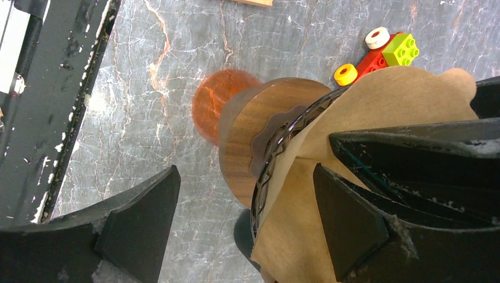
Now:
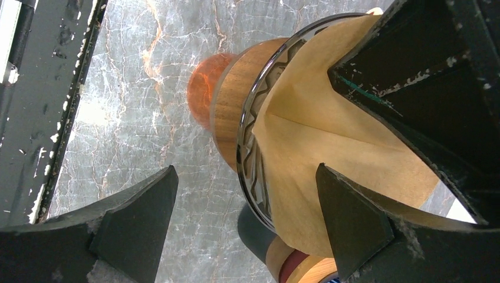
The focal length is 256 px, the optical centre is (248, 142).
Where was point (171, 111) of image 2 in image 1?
[175, 123]
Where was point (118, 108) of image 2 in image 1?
[123, 120]
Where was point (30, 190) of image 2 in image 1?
[34, 197]
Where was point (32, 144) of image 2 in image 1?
[37, 153]
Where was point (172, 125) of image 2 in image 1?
[175, 136]
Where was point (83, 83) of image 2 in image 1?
[89, 93]
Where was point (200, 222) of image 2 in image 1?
[198, 229]
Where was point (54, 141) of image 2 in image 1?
[58, 150]
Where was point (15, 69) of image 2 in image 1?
[21, 79]
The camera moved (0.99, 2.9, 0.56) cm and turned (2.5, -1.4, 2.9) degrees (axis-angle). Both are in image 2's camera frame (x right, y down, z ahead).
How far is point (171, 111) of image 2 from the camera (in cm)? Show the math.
In image 1: (175, 123)
Lens distortion: small
Corrected for the turn = (175, 123) rotated by (-2.5, 1.4, -2.9) degrees = (181, 138)
Parallax in y = 138 - 111 = 27 px
Pixels from centre = 138 - 142 = -4 px
Depth = (focal length * move down - pixels from centre * move ahead) / parallax = (256 * 2.9 - (-4) * 0.56) / 27 = (742.4 - (-2.24)) / 27 = 744.64 / 27 = 27.6 cm
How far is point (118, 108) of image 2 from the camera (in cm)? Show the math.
In image 1: (123, 120)
Lens distortion: small
Corrected for the turn = (123, 120) rotated by (-2.5, 1.4, -2.9) degrees = (130, 138)
Parallax in y = 138 - 108 = 30 px
Pixels from centre = 138 - 142 = -4 px
Depth = (focal length * move down - pixels from centre * move ahead) / parallax = (256 * 2.9 - (-4) * 0.56) / 30 = (742.4 - (-2.24)) / 30 = 744.64 / 30 = 24.8 cm
